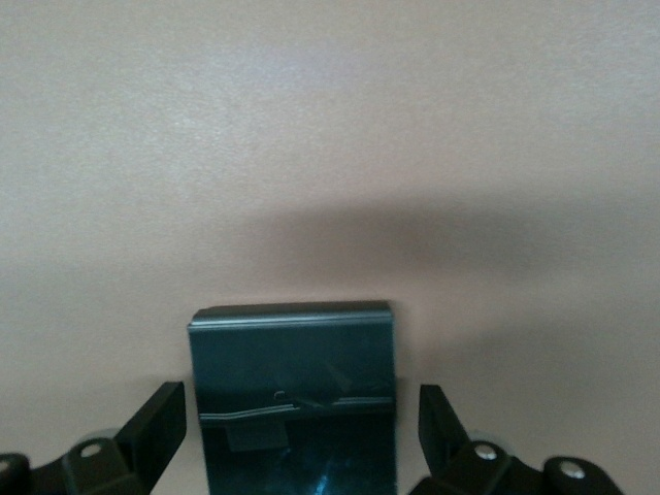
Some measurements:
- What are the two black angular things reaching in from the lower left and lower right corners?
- They are the fingers of a gripper.
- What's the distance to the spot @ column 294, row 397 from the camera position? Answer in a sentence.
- The depth is 0.142 m.
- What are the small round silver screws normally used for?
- They are used to fasten parts together.
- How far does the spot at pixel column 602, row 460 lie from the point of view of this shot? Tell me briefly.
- Roughly 0.160 m from the viewpoint.
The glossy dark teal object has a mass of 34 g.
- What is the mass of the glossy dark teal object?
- Its mass is 34 g.
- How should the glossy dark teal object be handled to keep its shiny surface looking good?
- Hold it gently by its edges to avoid scratches and smudges.
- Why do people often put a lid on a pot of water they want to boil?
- A lid traps heat, so the water boils faster.
